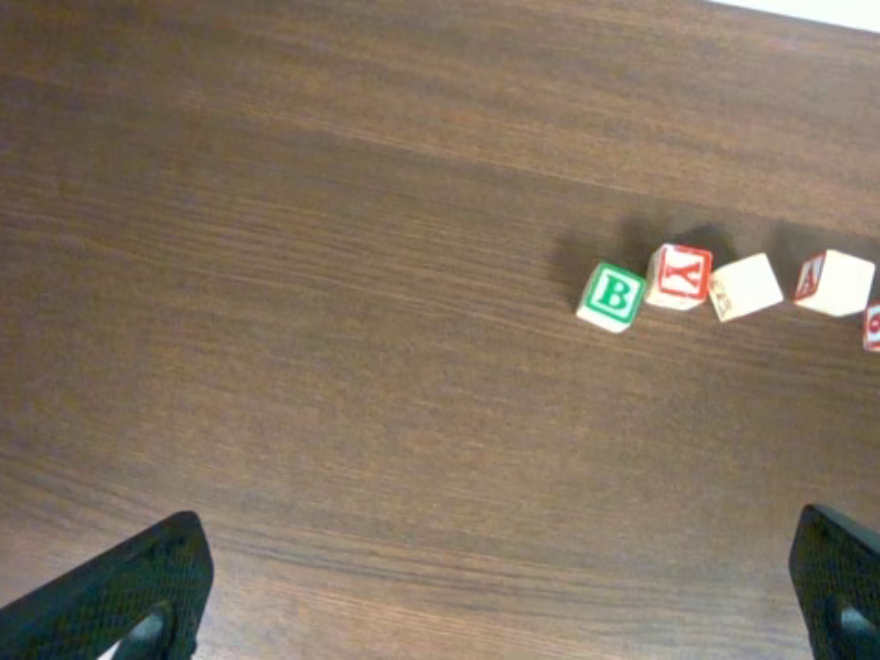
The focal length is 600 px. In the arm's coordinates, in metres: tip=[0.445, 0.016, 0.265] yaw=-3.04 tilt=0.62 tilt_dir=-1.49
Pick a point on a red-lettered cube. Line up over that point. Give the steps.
Red-lettered cube: at (681, 264)
Where the gripper would land: (494, 459)
Offset right in the picture ~ 0.108 m
Offset up in the picture ~ 0.117 m
Picture right, in the arm's axes = (cos(yaw), sin(yaw)) = (cos(-3.04), sin(-3.04)) = (-0.995, -0.101)
Picture up, in the arm's axes = (-sin(yaw), cos(yaw)) = (0.101, -0.995)
Move = offset right * picture right + offset up * picture up = 0.108 * (-0.995, -0.101) + 0.117 * (0.101, -0.995) = (-0.096, -0.127) m
Goal = tip + move = (0.445, 0.016) + (-0.096, -0.127) = (0.349, -0.111) m
Length of the move = sqrt((-0.096)**2 + (-0.127)**2) = 0.159 m
Lined up already (within 0.02 m)? 0.159 >= 0.02, so no
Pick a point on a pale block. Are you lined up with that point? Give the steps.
Pale block: at (743, 283)
Where the gripper would land: (494, 459)
Offset right in the picture ~ 0.145 m
Offset up in the picture ~ 0.106 m
Picture right, in the arm's axes = (cos(yaw), sin(yaw)) = (cos(-3.04), sin(-3.04)) = (-0.995, -0.101)
Picture up, in the arm's axes = (-sin(yaw), cos(yaw)) = (0.101, -0.995)
Move = offset right * picture right + offset up * picture up = 0.145 * (-0.995, -0.101) + 0.106 * (0.101, -0.995) = (-0.134, -0.120) m
Goal = tip + move = (0.445, 0.016) + (-0.134, -0.120) = (0.311, -0.104) m
Length of the move = sqrt((-0.134)**2 + (-0.120)**2) = 0.180 m
Lined up (within 0.02 m)? 0.180 >= 0.02, so no
